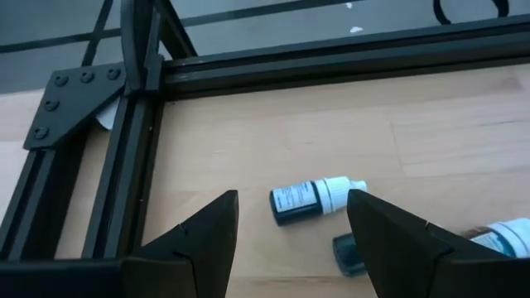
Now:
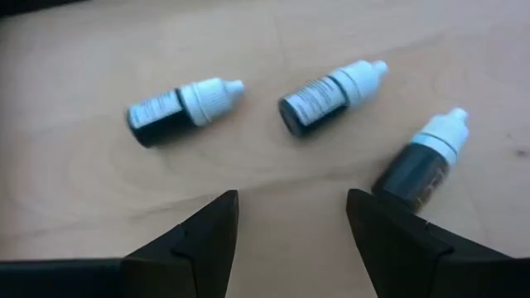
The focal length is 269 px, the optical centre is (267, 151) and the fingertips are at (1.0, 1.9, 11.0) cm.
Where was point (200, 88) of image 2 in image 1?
[332, 186]
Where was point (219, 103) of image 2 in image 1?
[345, 199]
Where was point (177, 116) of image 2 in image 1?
[312, 207]
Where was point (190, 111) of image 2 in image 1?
[322, 204]
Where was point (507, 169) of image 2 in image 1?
out of view
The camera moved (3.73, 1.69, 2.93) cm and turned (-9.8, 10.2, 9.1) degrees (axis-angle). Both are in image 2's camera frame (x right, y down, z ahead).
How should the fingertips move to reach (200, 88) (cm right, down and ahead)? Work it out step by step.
In image 1: (332, 186)
Lens distortion: small
Corrected for the turn = (332, 186) rotated by (9.8, -10.2, -9.1) degrees = (284, 133)
Parallax in x = 284 - 200 = 84 px
Pixels from centre = 284 - 267 = 17 px
Depth = (focal length * move right - pixels from centre * move ahead) / parallax = (269 * 3.73 - 17 * 2.93) / 84 = (1003.37 - 49.81) / 84 = 953.56 / 84 = 11.4 cm
Right of the camera = (x - centre x) * depth / focal length = (200 - 267) * 11.4 / 269 = -2.8 cm
Down from the camera = (y - centre y) * depth / focal length = (88 - 151) * 11.4 / 269 = -2.7 cm
Offset = (right, down, depth) - fingertips = (-2.8, -2.7, 11.4) - (1.0, 1.9, 11.0) = (-3.8, -4.6, 0.4) cm
Between the fingers? no
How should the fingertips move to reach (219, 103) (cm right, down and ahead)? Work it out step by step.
In image 1: (345, 199)
Lens distortion: small
Corrected for the turn = (345, 199) rotated by (9.8, -10.2, -9.1) degrees = (297, 143)
Parallax in x = 297 - 219 = 78 px
Pixels from centre = 297 - 267 = 30 px
Depth = (focal length * move right - pixels from centre * move ahead) / parallax = (269 * 3.73 - 30 * 2.93) / 78 = (1003.37 - 87.9) / 78 = 915.47 / 78 = 11.7 cm
Right of the camera = (x - centre x) * depth / focal length = (219 - 267) * 11.7 / 269 = -2.1 cm
Down from the camera = (y - centre y) * depth / focal length = (103 - 151) * 11.7 / 269 = -2.1 cm
Offset = (right, down, depth) - fingertips = (-2.1, -2.1, 11.7) - (1.0, 1.9, 11.0) = (-3.1, -4.0, 0.7) cm
Between the fingers? no
